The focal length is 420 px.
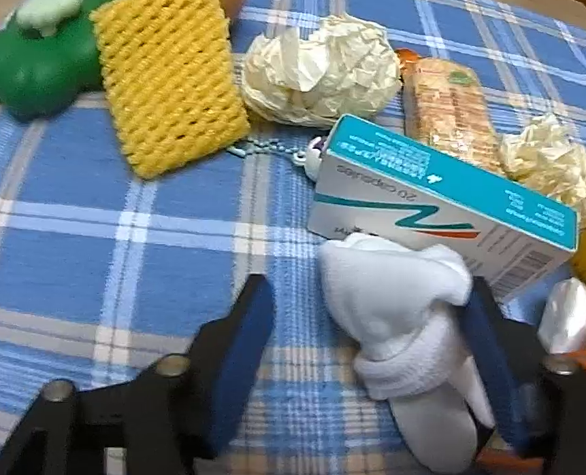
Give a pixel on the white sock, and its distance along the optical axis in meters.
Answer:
(410, 339), 0.115 meters

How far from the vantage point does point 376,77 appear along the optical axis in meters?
0.16

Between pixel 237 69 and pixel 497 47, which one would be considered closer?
pixel 237 69

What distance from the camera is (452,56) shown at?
0.769ft

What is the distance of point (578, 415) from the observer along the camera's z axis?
5.7cm

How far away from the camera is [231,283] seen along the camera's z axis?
0.492 feet

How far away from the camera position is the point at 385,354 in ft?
0.40

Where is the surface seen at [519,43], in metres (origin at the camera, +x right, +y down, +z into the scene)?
(0.170, -0.146, 0.259)

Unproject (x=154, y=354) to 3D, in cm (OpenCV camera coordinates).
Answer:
(-4.8, 4.0, 13.4)

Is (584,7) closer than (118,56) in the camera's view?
No

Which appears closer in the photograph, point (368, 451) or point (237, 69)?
point (368, 451)

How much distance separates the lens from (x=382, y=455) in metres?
0.12

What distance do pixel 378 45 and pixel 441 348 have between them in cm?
11.7

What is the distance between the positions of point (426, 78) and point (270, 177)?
0.09 m

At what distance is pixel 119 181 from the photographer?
0.17 meters

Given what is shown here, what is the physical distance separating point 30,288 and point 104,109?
0.09 metres

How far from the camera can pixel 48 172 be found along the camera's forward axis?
0.533 feet

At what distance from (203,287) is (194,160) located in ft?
0.18
